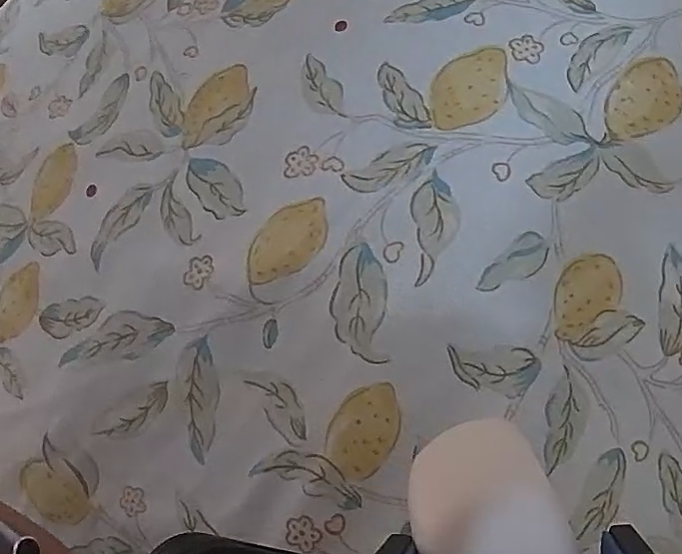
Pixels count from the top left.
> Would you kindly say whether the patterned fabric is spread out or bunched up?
The fabric is spread out mostly flat.
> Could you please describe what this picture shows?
The picture shows a pale cloth printed with yellow lemons, leafy branches and small flowers, with a smooth, rounded cream-coloured object at the bottom between dark parts that may belong to a gripper.
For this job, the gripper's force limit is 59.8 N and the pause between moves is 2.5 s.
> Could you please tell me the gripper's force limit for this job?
The gripper's force limit is 59.8 N.
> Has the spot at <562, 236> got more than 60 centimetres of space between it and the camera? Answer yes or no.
no
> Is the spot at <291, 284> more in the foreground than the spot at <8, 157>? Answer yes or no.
yes
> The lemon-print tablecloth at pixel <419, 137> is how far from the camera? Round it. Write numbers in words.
thirty-two centimetres
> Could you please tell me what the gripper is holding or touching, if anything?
Possibly a smooth, rounded cream-coloured object
